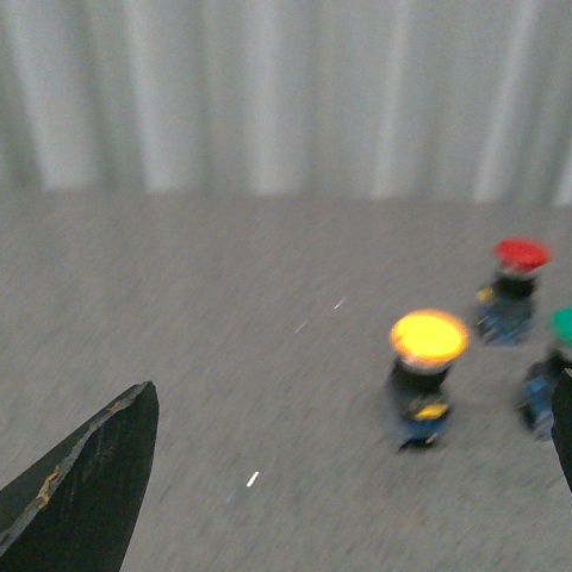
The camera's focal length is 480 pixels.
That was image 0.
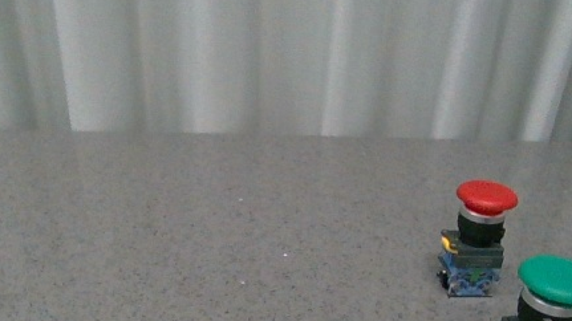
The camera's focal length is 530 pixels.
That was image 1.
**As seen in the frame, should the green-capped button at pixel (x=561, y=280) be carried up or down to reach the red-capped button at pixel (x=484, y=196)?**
up

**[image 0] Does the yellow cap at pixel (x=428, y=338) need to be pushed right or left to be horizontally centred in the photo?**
left

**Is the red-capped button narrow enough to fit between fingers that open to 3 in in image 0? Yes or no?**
yes

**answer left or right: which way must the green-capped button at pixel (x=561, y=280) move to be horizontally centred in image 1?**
left

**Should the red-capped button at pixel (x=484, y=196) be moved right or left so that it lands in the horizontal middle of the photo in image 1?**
left

